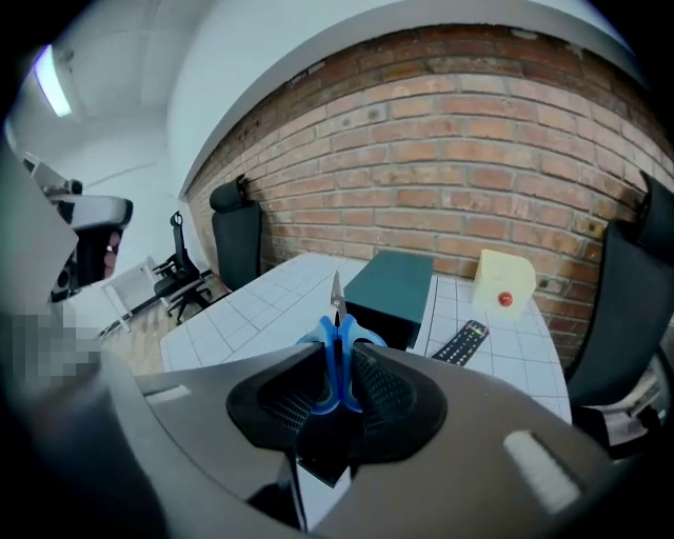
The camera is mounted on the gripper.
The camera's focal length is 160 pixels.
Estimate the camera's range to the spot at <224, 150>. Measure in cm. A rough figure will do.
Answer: Approximately 75 cm.
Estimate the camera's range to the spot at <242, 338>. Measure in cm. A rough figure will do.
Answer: Approximately 29 cm.
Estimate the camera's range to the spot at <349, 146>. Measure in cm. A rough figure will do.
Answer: Approximately 40 cm.
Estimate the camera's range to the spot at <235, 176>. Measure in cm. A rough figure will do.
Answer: Approximately 79 cm.
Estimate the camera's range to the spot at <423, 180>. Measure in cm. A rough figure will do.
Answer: Approximately 34 cm.
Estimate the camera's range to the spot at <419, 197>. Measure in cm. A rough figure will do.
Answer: Approximately 36 cm.
